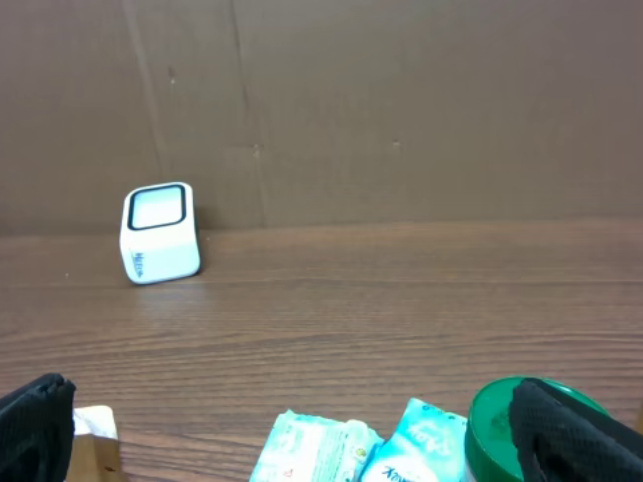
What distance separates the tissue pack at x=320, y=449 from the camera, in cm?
Close to 26.7 centimeters.

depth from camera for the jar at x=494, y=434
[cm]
19.0 centimeters from the camera.

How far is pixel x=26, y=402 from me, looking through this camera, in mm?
Estimated at 77 millimeters.

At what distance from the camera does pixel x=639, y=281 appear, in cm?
44.1 centimeters.

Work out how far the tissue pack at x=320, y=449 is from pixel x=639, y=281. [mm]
Around 370 millimeters.

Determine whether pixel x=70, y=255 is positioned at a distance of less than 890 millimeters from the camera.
yes

